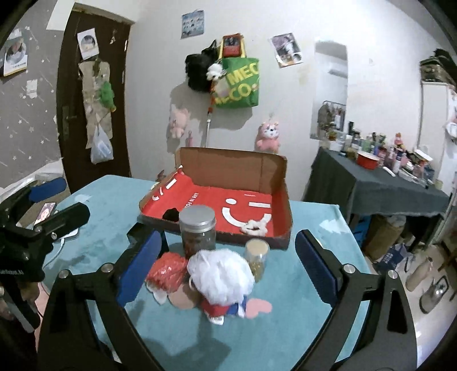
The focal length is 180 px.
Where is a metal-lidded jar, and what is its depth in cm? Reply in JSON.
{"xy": [197, 219], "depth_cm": 24.8}
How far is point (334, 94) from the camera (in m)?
1.067
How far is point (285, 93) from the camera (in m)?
1.165
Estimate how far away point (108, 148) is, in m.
1.182
